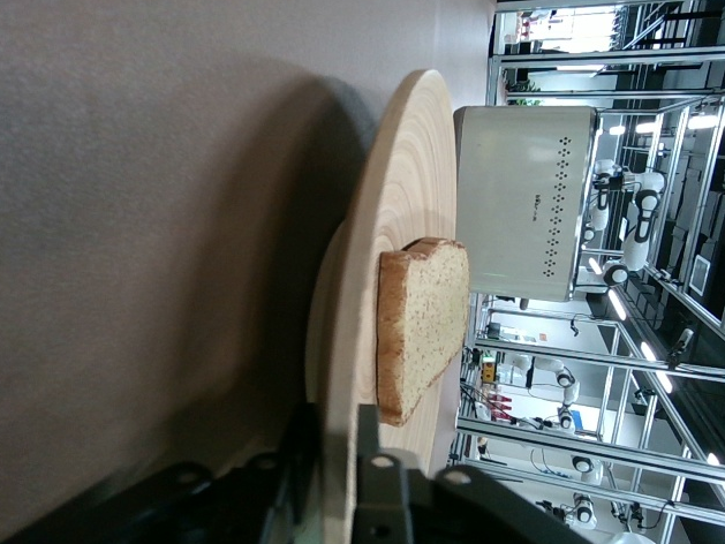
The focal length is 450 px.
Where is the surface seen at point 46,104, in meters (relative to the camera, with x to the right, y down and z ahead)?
(-0.060, -0.032, 0.085)

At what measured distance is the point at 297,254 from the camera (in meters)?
0.197

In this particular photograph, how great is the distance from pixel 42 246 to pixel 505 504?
0.368ft

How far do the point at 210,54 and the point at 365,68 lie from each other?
14.8cm

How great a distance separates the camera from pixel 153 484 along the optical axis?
0.348 feet

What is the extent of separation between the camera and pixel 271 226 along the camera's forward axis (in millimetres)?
172

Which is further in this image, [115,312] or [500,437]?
[500,437]

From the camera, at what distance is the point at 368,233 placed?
0.137 meters

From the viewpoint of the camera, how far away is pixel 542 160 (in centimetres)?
53.4

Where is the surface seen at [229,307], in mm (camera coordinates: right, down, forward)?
(-45, 12, 151)

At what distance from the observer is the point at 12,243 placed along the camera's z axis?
0.268 feet

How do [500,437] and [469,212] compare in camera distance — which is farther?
[500,437]

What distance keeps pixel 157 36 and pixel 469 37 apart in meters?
0.742

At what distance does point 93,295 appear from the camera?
9.9 cm

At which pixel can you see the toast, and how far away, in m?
[425,324], 0.314 m

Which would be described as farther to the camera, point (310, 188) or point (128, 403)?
point (310, 188)

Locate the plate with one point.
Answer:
(390, 203)

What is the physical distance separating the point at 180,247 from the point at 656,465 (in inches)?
59.69

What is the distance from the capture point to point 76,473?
0.099 m
